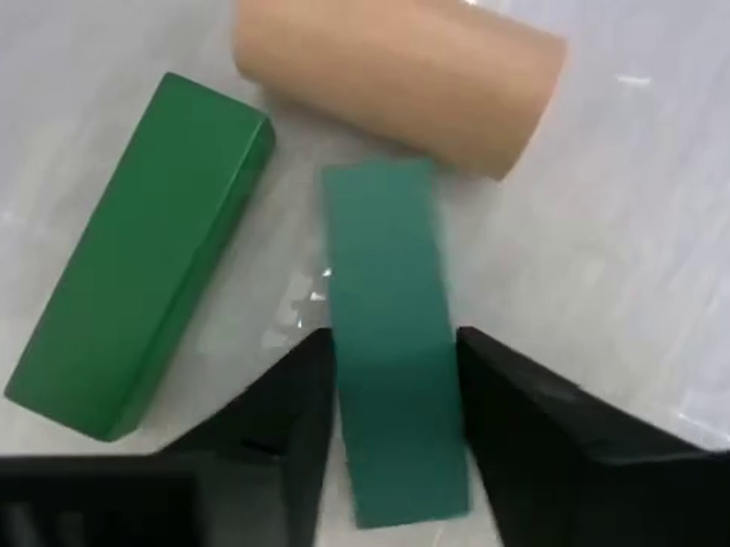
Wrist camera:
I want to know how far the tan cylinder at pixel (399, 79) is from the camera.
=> roughly 8.7 centimetres
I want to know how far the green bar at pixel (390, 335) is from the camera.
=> roughly 9.6 centimetres
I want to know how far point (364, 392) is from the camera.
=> roughly 9.5 centimetres
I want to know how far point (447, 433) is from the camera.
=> roughly 9.4 centimetres
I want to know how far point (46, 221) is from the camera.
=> roughly 11.2 centimetres
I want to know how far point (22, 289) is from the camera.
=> roughly 11.1 centimetres
